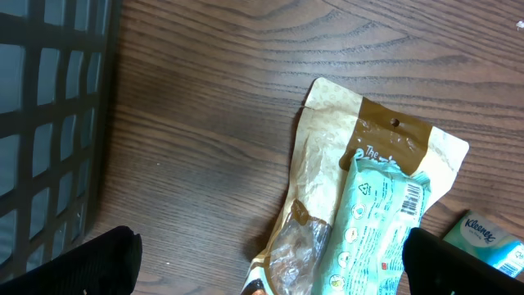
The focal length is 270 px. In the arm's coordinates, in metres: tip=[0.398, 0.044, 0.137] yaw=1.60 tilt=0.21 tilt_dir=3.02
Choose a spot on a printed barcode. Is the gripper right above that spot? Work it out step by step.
Printed barcode: at (412, 197)
Going straight down, the gripper lands at: (257, 145)
Offset right in the picture ≈ 0.125 m
Offset up in the picture ≈ -0.035 m
Picture right, in the arm's axes = (cos(yaw), sin(yaw)) = (cos(1.60), sin(1.60)) = (-0.029, 1.000)
Picture up, in the arm's axes = (-sin(yaw), cos(yaw)) = (-1.000, -0.029)
Move = offset right × picture right + offset up × picture up = 0.125 × (-0.029, 1.000) + (-0.035) × (-1.000, -0.029) = (0.031, 0.126) m
Goal = tip + move = (0.398, 0.044) + (0.031, 0.126) = (0.429, 0.170) m
Length of the move = √(0.031² + 0.126²) = 0.130 m
Lined up (within 0.02 m)? 0.130 ≥ 0.02, so no
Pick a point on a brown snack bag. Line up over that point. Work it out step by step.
Brown snack bag: at (348, 126)
Going straight down, the gripper lands at: (257, 145)
Offset right in the picture ≈ 0.073 m
Offset up in the picture ≈ 0.021 m
Picture right, in the arm's axes = (cos(yaw), sin(yaw)) = (cos(1.60), sin(1.60)) = (-0.029, 1.000)
Picture up, in the arm's axes = (-sin(yaw), cos(yaw)) = (-1.000, -0.029)
Move = offset right × picture right + offset up × picture up = 0.073 × (-0.029, 1.000) + 0.021 × (-1.000, -0.029) = (-0.023, 0.072) m
Goal = tip + move = (0.398, 0.044) + (-0.023, 0.072) = (0.375, 0.116) m
Length of the move = √((-0.023)² + 0.072²) = 0.076 m
Lined up to begin with (within 0.02 m)? 0.076 ≥ 0.02, so no
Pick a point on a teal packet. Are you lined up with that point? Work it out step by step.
Teal packet: at (385, 196)
Going straight down, the gripper lands at: (257, 145)
Offset right in the picture ≈ 0.098 m
Offset up in the picture ≈ -0.030 m
Picture right, in the arm's axes = (cos(yaw), sin(yaw)) = (cos(1.60), sin(1.60)) = (-0.029, 1.000)
Picture up, in the arm's axes = (-sin(yaw), cos(yaw)) = (-1.000, -0.029)
Move = offset right × picture right + offset up × picture up = 0.098 × (-0.029, 1.000) + (-0.030) × (-1.000, -0.029) = (0.027, 0.099) m
Goal = tip + move = (0.398, 0.044) + (0.027, 0.099) = (0.425, 0.143) m
Length of the move = √(0.027² + 0.099²) = 0.103 m
Lined up (within 0.02 m)? 0.103 ≥ 0.02, so no
